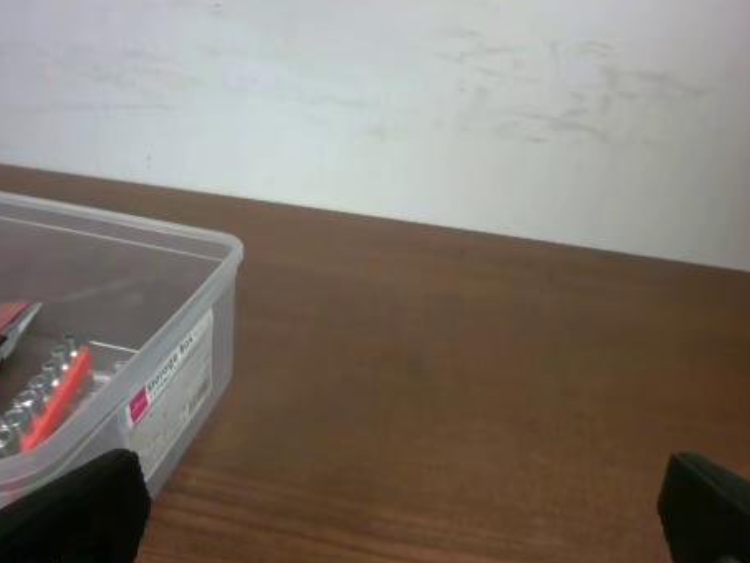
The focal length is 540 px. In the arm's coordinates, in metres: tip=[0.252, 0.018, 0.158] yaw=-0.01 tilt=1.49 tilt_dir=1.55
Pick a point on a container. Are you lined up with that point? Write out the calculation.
Container: pixel (129, 275)
Going straight down, the gripper lands: below the picture
Error right in the picture ~ -0.164 m
Error up in the picture ~ 0.234 m
Picture right, in the arm's axes = (cos(yaw), sin(yaw)) = (cos(-0.01), sin(-0.01)) = (1.000, -0.010)
Picture up, in the arm's axes = (-sin(yaw), cos(yaw)) = (0.010, 1.000)
Move = error right * picture right + error up * picture up = -0.164 * (1.000, -0.010) + 0.234 * (0.010, 1.000) = (-0.162, 0.236) m
Goal = tip + move = (0.252, 0.018) + (-0.162, 0.236) = (0.090, 0.254) m
Distance to move = sqrt((-0.162)**2 + 0.236**2) = 0.286 m
Lined up (within 0.02 m)? 0.286 >= 0.02, so no
